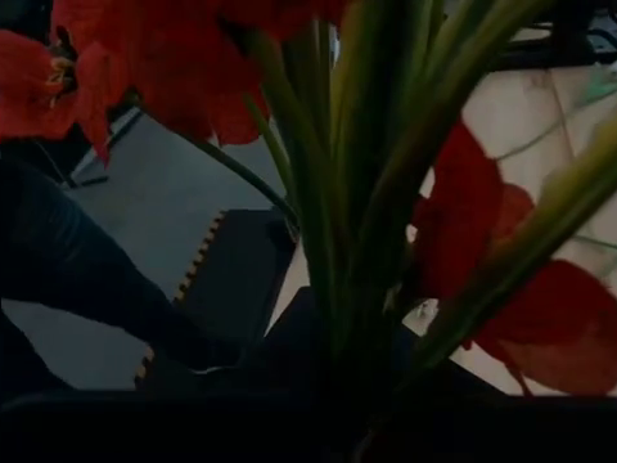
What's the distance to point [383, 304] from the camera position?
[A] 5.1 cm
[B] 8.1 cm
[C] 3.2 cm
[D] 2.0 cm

B

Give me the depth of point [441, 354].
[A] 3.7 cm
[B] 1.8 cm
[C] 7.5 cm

C

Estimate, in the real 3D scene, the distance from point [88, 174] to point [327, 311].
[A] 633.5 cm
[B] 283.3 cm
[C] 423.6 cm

B

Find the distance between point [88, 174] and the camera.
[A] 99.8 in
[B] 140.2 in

A

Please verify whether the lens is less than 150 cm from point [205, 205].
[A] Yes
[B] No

B

